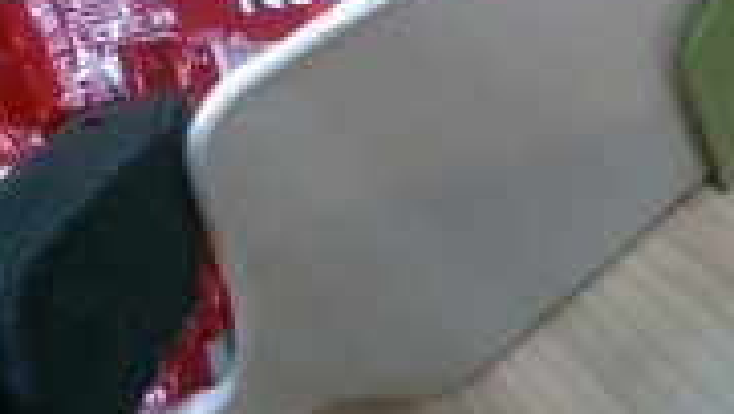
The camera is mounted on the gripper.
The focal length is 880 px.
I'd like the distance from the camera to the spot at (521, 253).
Roughly 162 millimetres from the viewpoint.
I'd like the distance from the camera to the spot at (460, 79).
Roughly 99 millimetres from the viewpoint.
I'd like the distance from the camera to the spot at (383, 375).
Roughly 155 millimetres from the viewpoint.
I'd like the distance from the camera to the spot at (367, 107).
Roughly 93 millimetres from the viewpoint.
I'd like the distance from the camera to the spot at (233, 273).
Roughly 97 millimetres from the viewpoint.
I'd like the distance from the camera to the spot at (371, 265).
Roughly 118 millimetres from the viewpoint.
